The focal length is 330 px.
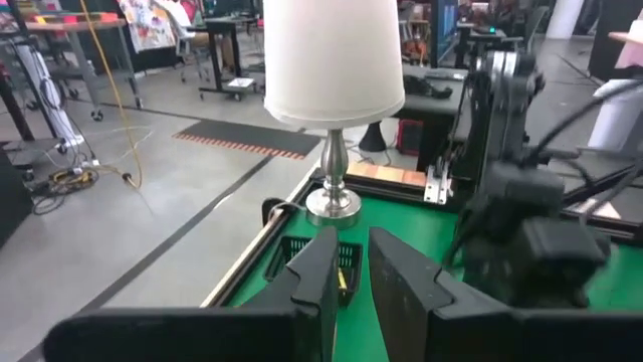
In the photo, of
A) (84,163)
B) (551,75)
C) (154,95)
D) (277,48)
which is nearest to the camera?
(277,48)

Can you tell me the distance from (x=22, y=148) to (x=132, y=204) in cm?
138.1

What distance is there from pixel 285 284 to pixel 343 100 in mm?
469

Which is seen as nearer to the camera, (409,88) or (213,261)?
(409,88)

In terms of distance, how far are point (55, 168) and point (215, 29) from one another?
2321 mm

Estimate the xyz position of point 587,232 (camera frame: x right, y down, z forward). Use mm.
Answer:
(195, 36, 239)

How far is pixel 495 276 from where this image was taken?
284 millimetres

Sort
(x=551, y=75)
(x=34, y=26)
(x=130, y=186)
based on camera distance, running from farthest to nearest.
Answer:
(x=551, y=75), (x=34, y=26), (x=130, y=186)

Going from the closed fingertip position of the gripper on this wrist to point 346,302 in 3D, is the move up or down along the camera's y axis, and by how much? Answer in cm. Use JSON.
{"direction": "down", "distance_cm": 17.3}

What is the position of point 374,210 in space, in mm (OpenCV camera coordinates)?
(118, 63, 770)

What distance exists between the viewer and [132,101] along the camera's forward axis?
4.184 m

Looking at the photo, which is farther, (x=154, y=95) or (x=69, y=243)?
(x=154, y=95)

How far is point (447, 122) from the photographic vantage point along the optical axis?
0.994 metres

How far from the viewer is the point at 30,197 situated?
220.2cm

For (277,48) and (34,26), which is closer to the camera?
(277,48)

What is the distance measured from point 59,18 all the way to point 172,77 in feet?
6.284

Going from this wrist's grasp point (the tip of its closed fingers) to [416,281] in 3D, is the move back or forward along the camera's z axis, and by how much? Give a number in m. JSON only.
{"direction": "back", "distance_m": 0.041}

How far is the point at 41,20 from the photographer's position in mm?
3178

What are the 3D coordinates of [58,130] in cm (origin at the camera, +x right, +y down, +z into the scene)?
(-240.3, -48.6, 291.2)

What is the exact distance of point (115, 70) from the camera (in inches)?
162.07

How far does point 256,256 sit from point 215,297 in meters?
0.111

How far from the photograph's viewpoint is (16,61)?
2.708 metres

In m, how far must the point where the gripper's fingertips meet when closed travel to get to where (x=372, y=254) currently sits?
0.012

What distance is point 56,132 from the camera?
2.924m

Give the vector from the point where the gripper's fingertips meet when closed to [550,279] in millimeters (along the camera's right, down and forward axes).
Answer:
(161, 53, 135)

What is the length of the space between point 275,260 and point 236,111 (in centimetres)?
355.7

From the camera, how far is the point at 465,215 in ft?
1.206
